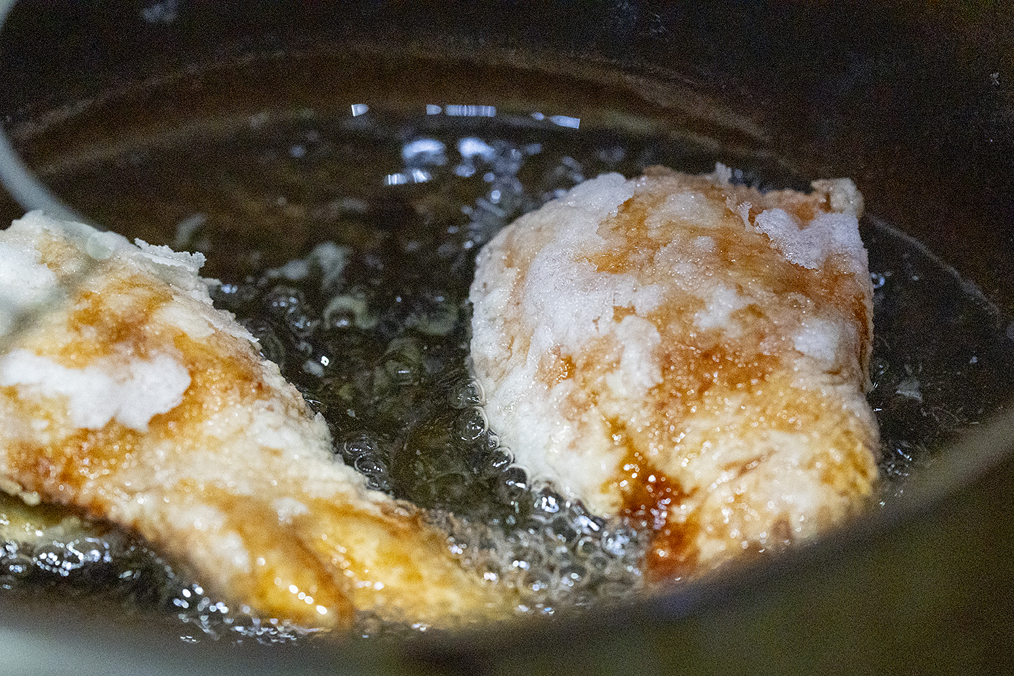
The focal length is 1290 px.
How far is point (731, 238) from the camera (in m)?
0.290
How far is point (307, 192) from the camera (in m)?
0.360
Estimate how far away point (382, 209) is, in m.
0.356
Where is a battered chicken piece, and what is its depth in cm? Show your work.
Pixel: (687, 357)
Opposite edges: (489, 245), (875, 469)
Size in pixels = √((875 - 489)² + (469 - 245)²) = 446 px
True size ≈ 9.5 cm
Distance = focal length · true size / size in pixels = 1290 · 9.5 / 446 = 27.5 cm
